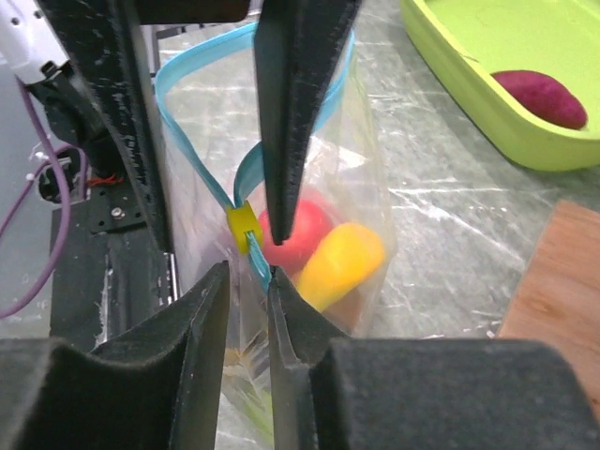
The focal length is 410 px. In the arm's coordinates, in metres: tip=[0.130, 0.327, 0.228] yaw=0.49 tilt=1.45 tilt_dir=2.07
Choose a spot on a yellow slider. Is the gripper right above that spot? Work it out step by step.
Yellow slider: at (239, 228)
Where the gripper would land: (288, 391)
Gap right in the image ~ -0.002 m
Gap up in the image ~ 0.018 m
Image right, in the arm's axes = (cos(yaw), sin(yaw)) = (cos(0.49), sin(0.49)) = (0.882, 0.471)
Image up, in the arm's axes = (-sin(yaw), cos(yaw)) = (-0.471, 0.882)
Move = gap right * image right + gap up * image up = -0.002 * (0.882, 0.471) + 0.018 * (-0.471, 0.882) = (-0.010, 0.015) m
Target = tip + move = (0.130, 0.327) + (-0.010, 0.015) = (0.120, 0.342) m
Length of the move = sqrt((-0.010)**2 + 0.015**2) = 0.018 m
Lined up (within 0.02 m)? 0.018 < 0.02, so yes
